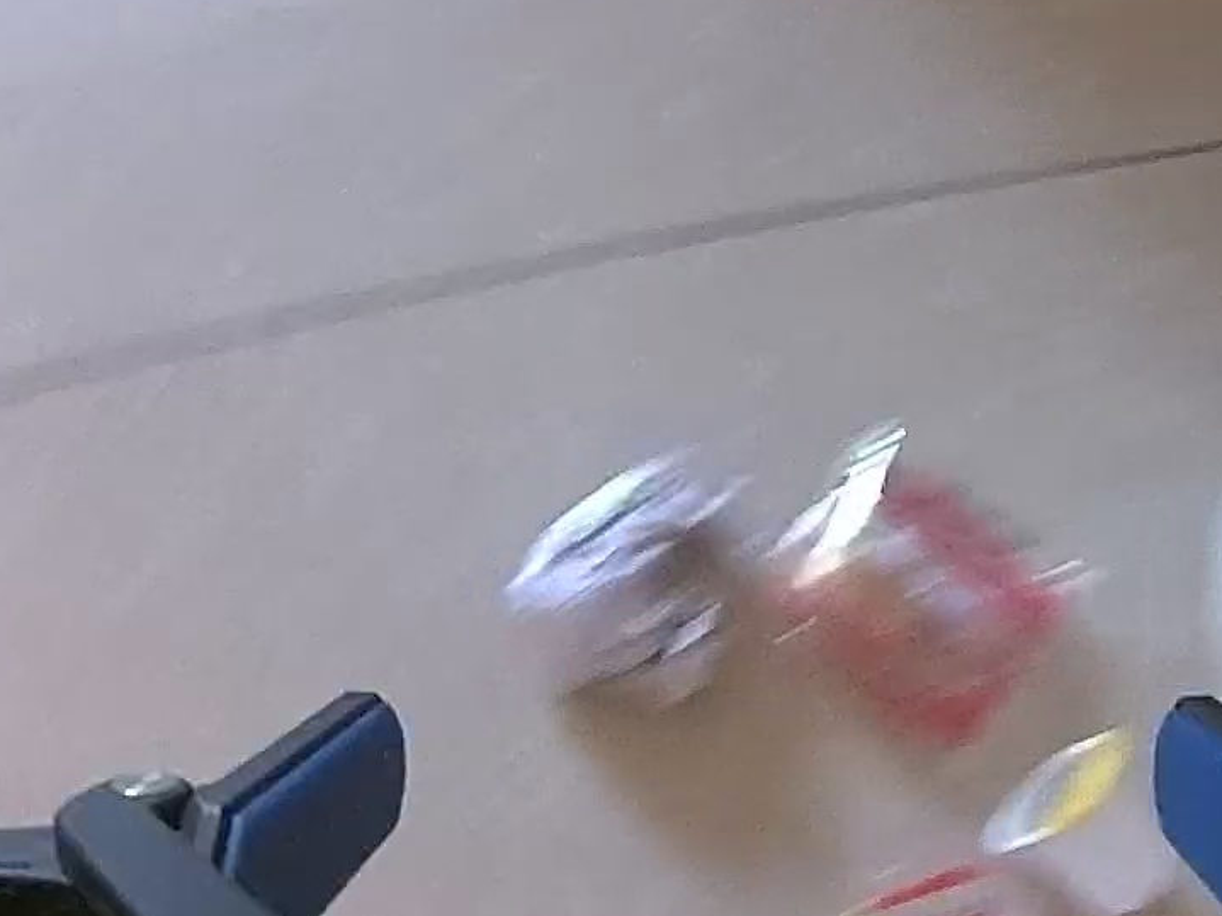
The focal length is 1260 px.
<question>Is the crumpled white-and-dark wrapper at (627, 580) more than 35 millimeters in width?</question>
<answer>yes</answer>
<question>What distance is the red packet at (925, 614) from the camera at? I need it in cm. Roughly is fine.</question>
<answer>39 centimeters</answer>
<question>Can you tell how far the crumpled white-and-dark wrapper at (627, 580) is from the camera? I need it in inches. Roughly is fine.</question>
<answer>15 inches</answer>
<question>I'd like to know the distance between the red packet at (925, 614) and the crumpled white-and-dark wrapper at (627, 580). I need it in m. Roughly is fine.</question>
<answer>0.09 meters</answer>
